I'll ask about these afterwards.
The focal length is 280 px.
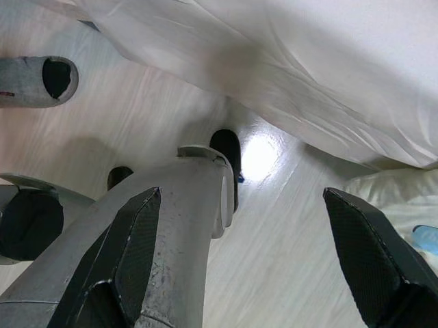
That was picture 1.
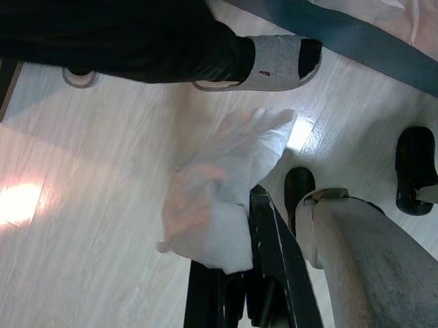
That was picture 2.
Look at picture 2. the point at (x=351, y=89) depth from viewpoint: 596 mm
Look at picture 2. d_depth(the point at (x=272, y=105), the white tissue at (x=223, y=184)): 541 mm
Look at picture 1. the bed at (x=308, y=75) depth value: 195 mm
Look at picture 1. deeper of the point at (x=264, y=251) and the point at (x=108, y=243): the point at (x=264, y=251)
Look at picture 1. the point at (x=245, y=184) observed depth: 638 mm
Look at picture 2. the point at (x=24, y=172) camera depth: 710 mm
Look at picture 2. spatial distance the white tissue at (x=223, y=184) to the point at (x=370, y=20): 421 mm
